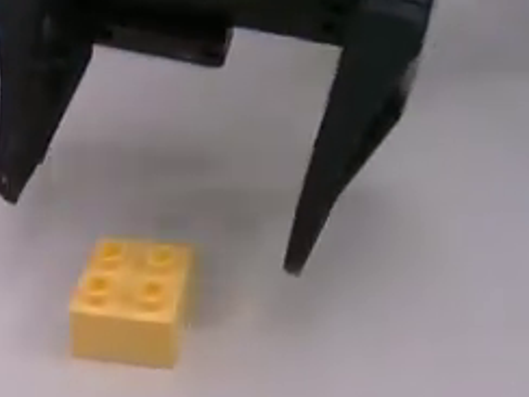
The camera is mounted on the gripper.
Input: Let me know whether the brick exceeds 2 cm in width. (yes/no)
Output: Yes
